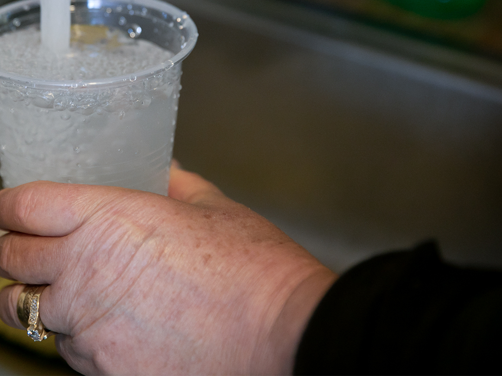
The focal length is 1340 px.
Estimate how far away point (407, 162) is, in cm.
74.6
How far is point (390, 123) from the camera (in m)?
0.743
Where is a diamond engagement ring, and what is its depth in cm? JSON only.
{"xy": [31, 312], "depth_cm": 52.4}
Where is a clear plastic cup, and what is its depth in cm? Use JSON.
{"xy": [88, 108], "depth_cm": 49.4}
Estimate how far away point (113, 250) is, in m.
0.497
